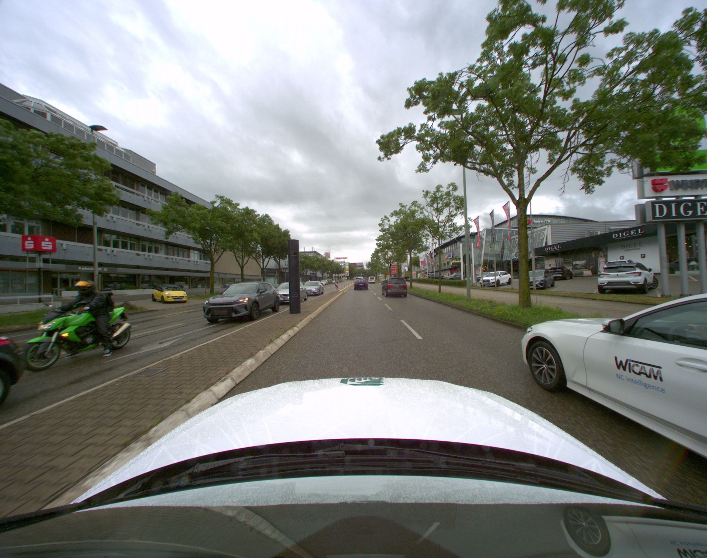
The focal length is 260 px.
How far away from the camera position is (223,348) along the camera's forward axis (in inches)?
213

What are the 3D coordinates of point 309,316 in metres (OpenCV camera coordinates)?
(-1.80, 1.45, 9.86)

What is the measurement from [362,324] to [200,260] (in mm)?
47357

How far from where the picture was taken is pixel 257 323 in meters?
8.72

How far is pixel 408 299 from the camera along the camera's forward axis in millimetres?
19234

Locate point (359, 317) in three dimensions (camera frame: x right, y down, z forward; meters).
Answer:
(0.05, 1.52, 10.14)

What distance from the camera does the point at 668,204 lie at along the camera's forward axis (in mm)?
10915

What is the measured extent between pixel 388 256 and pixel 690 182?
40393mm

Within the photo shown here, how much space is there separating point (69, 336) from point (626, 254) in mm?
38482

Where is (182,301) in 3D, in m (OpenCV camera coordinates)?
(-14.51, 1.94, 21.81)

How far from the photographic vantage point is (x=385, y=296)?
22.6m

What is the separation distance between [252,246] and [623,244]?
1657 inches

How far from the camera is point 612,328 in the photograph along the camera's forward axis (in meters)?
2.80

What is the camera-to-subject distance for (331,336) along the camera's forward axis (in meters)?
7.02

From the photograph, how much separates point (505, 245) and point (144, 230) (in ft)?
197

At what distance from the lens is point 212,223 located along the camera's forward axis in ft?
87.9

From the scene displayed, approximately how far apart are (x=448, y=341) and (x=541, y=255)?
40202 millimetres

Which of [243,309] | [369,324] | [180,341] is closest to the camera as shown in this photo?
[180,341]

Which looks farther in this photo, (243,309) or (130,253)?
(130,253)

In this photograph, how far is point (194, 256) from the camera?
47206 millimetres

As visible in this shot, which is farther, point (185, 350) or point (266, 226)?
point (266, 226)

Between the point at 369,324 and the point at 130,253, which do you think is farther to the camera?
the point at 130,253

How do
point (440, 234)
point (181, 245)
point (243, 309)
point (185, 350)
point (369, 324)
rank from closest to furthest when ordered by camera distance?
1. point (185, 350)
2. point (369, 324)
3. point (243, 309)
4. point (440, 234)
5. point (181, 245)
